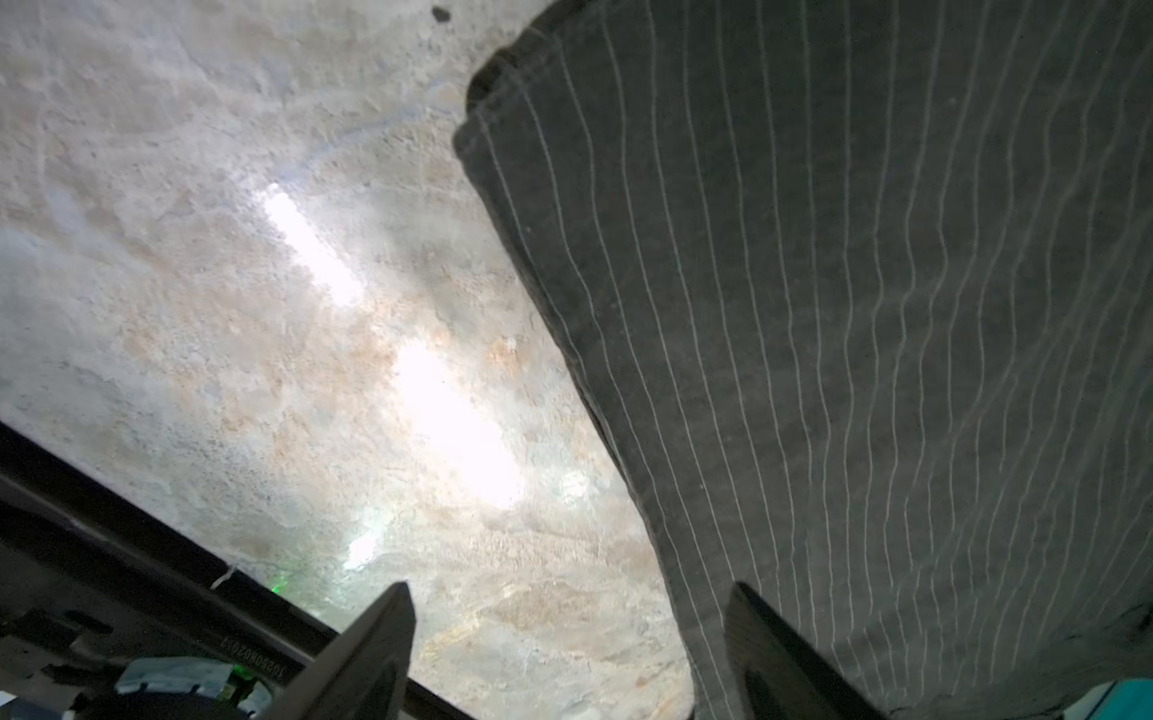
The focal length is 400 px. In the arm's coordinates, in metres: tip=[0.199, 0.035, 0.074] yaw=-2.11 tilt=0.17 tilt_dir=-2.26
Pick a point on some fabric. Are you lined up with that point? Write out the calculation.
Fabric: at (823, 208)
Going straight down, the gripper lands at: (533, 421)
Offset right in the image ≈ 0.096 m
Offset up in the image ≈ 0.071 m
Image right, in the arm's axes = (cos(yaw), sin(yaw)) = (cos(-2.11), sin(-2.11)) = (-0.513, -0.858)
Image up, in the arm's axes = (-sin(yaw), cos(yaw)) = (0.858, -0.513)
Move = offset right * image right + offset up * image up = 0.096 * (-0.513, -0.858) + 0.071 * (0.858, -0.513) = (0.012, -0.119) m
Goal = tip + move = (0.199, 0.035) + (0.012, -0.119) = (0.211, -0.084) m
Distance to move = sqrt(0.012^2 + (-0.119)^2) = 0.120 m
Lined up (within 0.02 m)? 0.120 >= 0.02, so no
